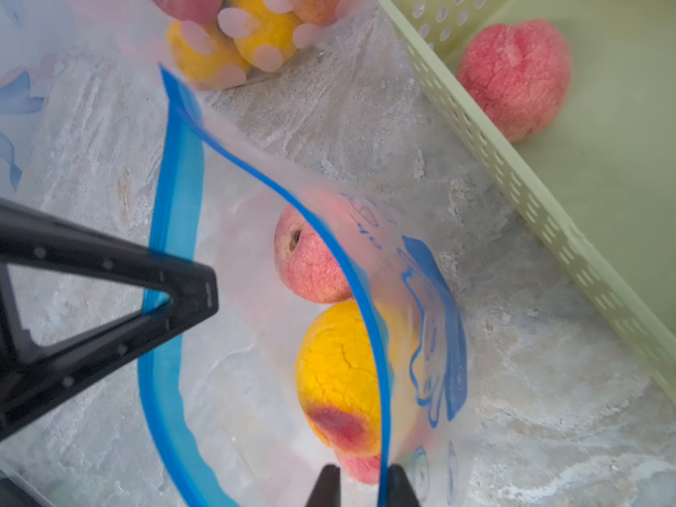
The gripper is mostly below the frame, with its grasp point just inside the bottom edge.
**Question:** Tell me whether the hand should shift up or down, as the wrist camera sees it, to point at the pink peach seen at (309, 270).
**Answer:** Up.

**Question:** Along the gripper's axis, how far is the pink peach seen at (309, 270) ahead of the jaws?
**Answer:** 10.4cm.

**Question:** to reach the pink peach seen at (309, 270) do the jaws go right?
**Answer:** No.

